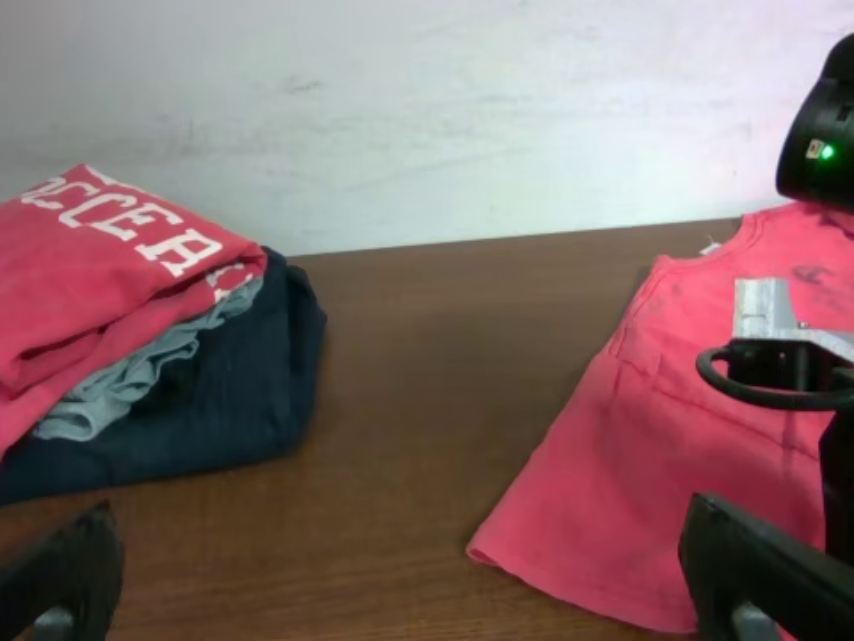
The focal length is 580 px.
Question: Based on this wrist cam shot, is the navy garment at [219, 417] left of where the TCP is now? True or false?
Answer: true

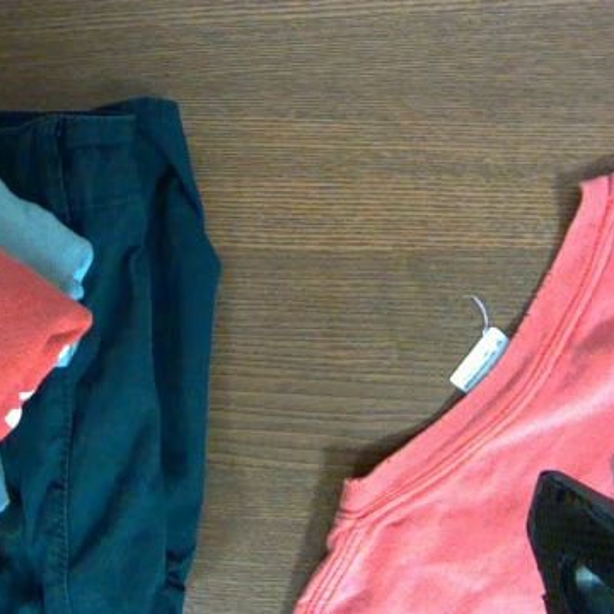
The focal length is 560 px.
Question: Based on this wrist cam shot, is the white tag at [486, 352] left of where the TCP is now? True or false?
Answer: false

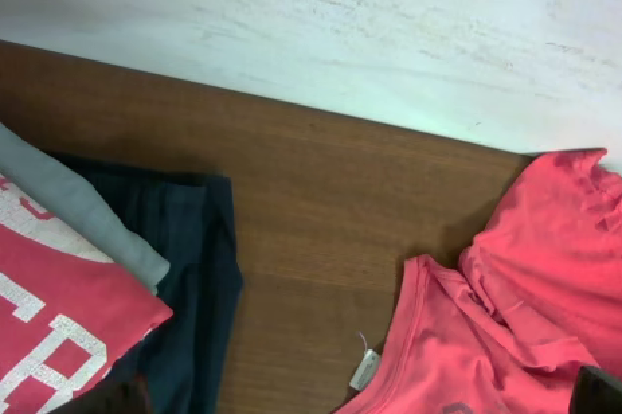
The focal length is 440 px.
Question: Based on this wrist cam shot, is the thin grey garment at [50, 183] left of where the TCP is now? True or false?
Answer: true

